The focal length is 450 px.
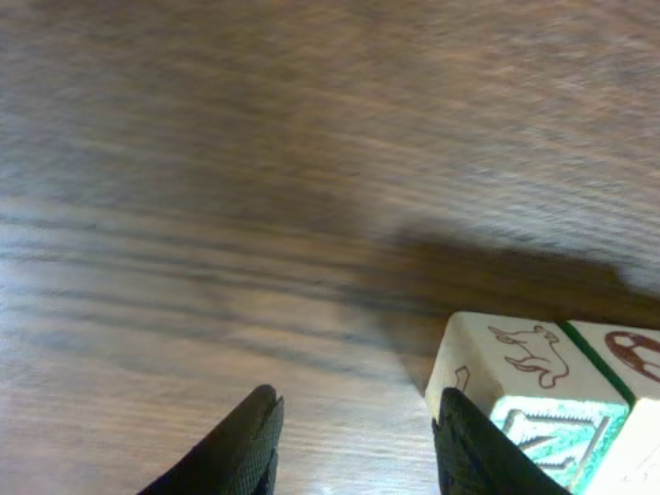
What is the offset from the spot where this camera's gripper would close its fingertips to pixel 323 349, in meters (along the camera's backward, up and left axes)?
(-0.017, 0.009, 0.007)

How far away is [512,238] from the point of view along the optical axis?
0.101 metres

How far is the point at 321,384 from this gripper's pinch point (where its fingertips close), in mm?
23

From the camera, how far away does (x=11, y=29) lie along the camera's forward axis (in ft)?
0.265

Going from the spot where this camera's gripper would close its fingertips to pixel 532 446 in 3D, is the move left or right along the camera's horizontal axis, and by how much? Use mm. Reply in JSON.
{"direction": "right", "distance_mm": 35}

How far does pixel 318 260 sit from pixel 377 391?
42mm

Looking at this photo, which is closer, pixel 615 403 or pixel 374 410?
pixel 615 403

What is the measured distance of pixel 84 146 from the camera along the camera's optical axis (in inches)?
3.51

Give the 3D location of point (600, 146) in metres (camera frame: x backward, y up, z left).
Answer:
(-0.093, 0.022, -0.059)

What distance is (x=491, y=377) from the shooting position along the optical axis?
0.291 ft

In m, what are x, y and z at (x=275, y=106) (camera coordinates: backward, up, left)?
(-0.088, 0.027, 0.010)

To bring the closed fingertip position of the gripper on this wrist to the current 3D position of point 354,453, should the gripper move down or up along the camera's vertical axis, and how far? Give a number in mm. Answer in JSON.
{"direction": "down", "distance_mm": 24}

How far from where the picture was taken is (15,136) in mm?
88

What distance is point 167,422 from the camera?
0.119 metres

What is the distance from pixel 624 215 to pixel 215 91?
0.095 meters

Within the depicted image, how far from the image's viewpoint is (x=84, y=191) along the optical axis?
0.093 metres

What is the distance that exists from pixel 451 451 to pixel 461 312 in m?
0.037

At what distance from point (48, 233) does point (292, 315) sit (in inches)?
2.14

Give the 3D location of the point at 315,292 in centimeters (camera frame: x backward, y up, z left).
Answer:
(-10.5, -1.0, 0.3)

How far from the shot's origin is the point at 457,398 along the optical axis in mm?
84

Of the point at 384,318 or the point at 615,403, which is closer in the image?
the point at 615,403

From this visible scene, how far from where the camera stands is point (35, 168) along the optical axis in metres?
0.091

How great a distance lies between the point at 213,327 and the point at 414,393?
5.5 cm

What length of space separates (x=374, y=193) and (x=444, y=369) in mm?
48
